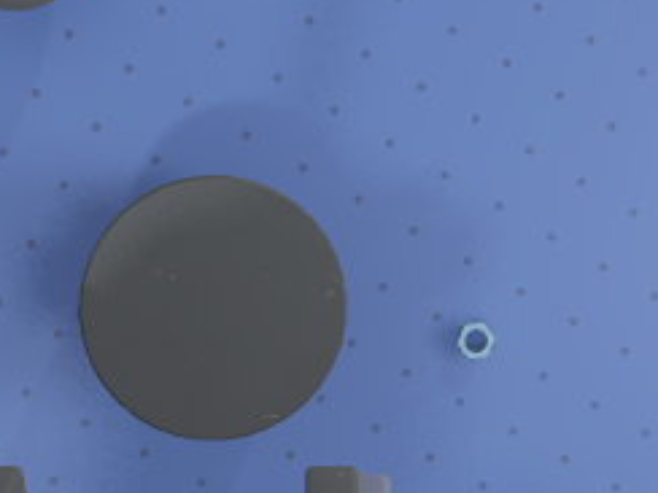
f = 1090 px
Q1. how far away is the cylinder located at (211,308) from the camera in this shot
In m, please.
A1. 0.240 m.

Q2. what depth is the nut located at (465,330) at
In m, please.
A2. 0.309 m.

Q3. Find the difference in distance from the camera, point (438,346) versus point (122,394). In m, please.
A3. 0.075 m.

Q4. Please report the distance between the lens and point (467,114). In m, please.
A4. 0.311 m.

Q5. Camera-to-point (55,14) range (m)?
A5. 0.293 m.

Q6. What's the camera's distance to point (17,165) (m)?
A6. 0.294 m.

